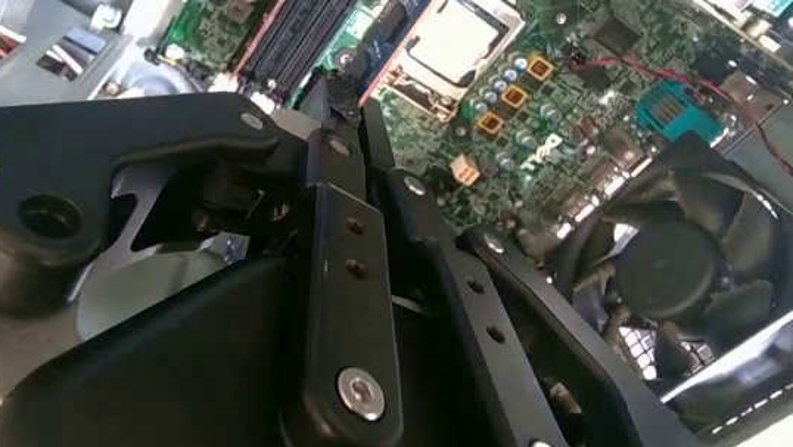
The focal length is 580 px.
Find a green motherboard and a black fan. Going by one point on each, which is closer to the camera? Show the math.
Green motherboard: at (546, 133), depth ≈ 31.4 cm
Black fan: at (699, 270), depth ≈ 22.1 cm
Comparison: 22.1 < 31.4
Closer: black fan
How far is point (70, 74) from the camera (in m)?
0.278
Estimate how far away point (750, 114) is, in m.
0.267
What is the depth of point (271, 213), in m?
0.113
